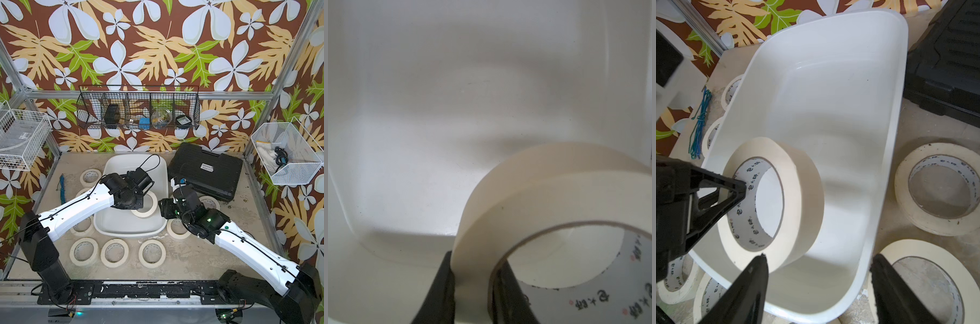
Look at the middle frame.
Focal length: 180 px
Query: What's the distance from my viewpoint to the box at (414,140)? No need to be exact.
Result: 0.23 metres.
Query: In the actual world, the spot at (400,252) is how far from the box at (414,140)? No need to be exact.
Result: 0.14 metres.
Query: distance camera the spot at (380,35)
No need to be exact.
Result: 0.22 metres.
Query: Not the pixel distance, the real one: how far is the spot at (520,226) from the spot at (558,34)? No need to be exact.
Result: 0.25 metres.
Query: The spot at (622,17) nearer to the lens than the spot at (558,34)? Reply YES or NO.
Result: YES.
Query: Which is closer: the spot at (520,226), the spot at (499,26)?
Result: The spot at (520,226).
Query: Depth estimate for the spot at (347,73), please. No need to be exact.
Result: 0.21 metres.
